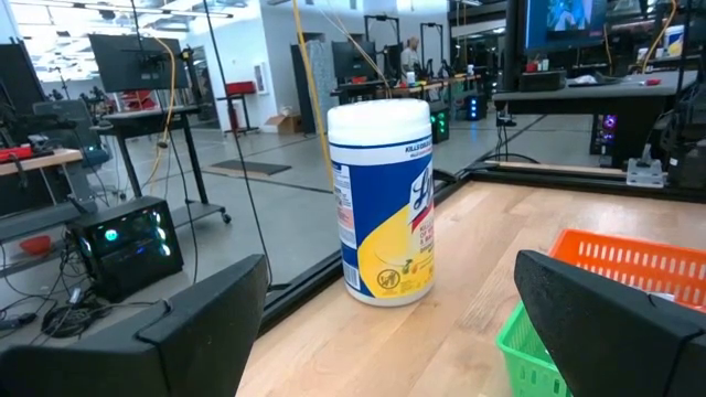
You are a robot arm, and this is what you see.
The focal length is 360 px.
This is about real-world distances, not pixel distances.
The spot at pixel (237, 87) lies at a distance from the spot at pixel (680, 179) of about 5.49 m.
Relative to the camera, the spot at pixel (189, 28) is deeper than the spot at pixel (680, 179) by 3.89 m.
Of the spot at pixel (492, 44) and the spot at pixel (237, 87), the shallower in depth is the spot at pixel (492, 44).
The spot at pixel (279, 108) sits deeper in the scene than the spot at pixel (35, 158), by 3.86 m.
